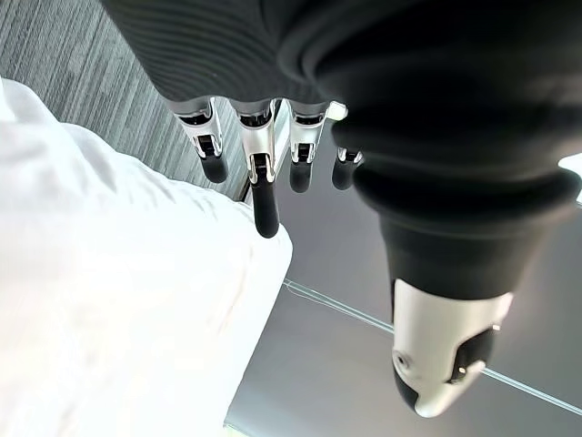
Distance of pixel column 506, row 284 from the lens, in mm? Pixel column 506, row 284 has a depth from the camera of 62 millimeters.
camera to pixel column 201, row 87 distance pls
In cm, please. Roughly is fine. Looking through the camera, pixel column 201, row 87 is about 9 centimeters away.
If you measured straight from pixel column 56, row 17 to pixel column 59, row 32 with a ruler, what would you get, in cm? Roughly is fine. The Euclidean distance from pixel column 56, row 17 to pixel column 59, row 32 measures 2 centimeters.
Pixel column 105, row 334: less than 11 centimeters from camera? no
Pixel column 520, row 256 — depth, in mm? The distance from the camera to pixel column 520, row 256 is 58 millimeters.
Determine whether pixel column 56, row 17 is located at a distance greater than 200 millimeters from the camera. yes
